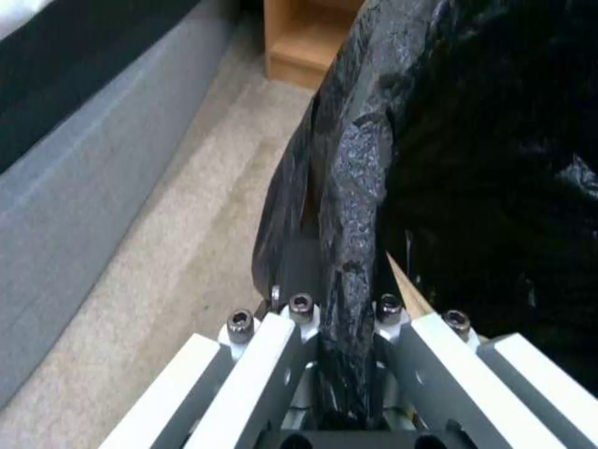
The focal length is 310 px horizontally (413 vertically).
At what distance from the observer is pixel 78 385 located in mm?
443

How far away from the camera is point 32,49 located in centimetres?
37.9

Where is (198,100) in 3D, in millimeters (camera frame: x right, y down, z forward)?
(-261, -244, 779)

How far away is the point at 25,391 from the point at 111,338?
0.380 feet

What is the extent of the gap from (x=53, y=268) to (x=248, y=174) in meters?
0.369

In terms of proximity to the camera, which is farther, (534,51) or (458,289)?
(458,289)

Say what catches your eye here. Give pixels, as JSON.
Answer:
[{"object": "black bag", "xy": [355, 188]}]

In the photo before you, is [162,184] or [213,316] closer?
[213,316]

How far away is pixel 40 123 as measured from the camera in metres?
0.414

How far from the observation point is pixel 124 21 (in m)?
0.497

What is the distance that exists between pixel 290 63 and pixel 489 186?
0.729m

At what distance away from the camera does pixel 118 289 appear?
525 mm

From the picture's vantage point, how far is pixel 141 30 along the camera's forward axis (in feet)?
1.769

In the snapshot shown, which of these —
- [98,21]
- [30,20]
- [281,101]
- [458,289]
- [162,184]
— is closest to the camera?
[458,289]

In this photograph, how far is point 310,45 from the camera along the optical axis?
85.6cm

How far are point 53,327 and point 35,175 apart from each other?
0.586 ft

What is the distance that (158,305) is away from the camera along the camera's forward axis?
513 millimetres

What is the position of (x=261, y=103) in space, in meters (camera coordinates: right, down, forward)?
(-0.105, -0.249, 0.821)
